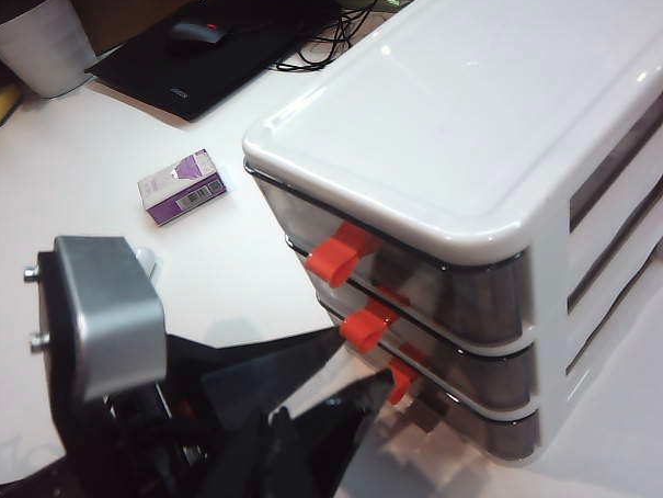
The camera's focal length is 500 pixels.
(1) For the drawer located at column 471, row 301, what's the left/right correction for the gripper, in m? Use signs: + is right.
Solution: 0.056
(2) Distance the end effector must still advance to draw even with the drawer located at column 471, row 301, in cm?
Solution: 6.2
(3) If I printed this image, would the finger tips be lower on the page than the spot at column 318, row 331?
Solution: yes
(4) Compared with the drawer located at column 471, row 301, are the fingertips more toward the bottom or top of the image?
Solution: bottom
